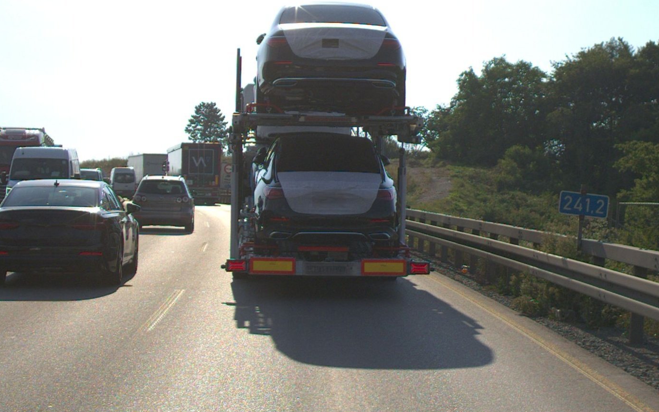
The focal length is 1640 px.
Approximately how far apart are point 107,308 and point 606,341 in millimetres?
5836

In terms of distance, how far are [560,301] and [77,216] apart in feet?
21.0

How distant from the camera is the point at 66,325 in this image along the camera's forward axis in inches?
650

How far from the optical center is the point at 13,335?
50.6 ft

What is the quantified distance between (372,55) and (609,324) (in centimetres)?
482

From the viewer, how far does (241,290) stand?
2155cm

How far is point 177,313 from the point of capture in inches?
710

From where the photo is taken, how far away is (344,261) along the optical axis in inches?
848

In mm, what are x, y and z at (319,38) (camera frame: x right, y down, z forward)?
(-121, -1996, 19594)

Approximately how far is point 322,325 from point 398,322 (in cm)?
88

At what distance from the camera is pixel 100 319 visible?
1721 cm

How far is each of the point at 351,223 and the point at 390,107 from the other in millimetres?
4601

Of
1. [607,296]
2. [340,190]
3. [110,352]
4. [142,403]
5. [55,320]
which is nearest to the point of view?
[142,403]

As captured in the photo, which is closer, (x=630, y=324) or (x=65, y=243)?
(x=630, y=324)

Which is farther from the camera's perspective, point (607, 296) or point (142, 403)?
point (607, 296)

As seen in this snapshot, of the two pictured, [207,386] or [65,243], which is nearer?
[207,386]

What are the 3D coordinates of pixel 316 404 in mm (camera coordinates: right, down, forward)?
(-88, 1334, 11100)

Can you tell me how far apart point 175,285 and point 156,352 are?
800 centimetres

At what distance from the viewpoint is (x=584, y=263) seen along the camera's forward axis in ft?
56.4

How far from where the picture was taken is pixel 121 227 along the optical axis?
21044 millimetres

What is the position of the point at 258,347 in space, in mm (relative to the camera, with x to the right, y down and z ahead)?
(-639, 1261, 14734)

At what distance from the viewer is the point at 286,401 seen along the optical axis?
11169 mm

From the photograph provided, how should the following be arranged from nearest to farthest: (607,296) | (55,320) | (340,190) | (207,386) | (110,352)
(207,386)
(110,352)
(607,296)
(55,320)
(340,190)
